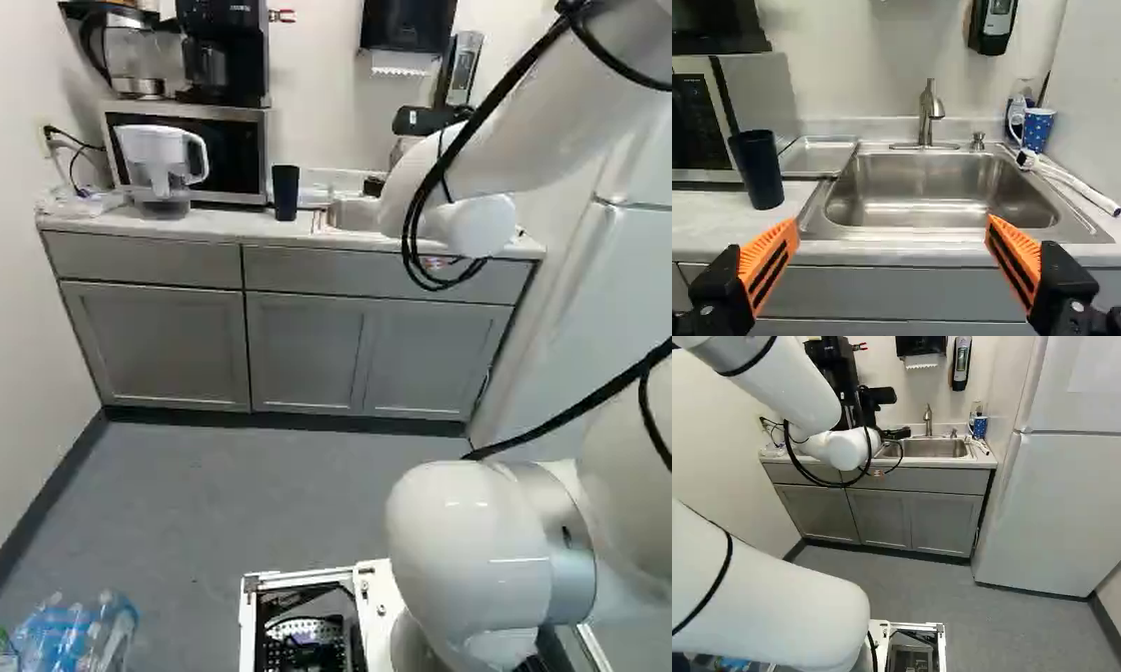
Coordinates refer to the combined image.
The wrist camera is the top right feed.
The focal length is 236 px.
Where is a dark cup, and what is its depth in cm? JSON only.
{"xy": [758, 170], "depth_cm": 47.5}
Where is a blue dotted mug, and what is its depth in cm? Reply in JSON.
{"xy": [1038, 129], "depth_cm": 72.6}
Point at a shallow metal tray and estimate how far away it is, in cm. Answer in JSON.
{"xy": [818, 144], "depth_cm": 86.3}
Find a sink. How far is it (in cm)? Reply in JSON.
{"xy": [935, 194], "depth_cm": 82.8}
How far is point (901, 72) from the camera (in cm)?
83.1
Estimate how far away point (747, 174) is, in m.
0.475
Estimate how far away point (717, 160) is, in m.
0.544
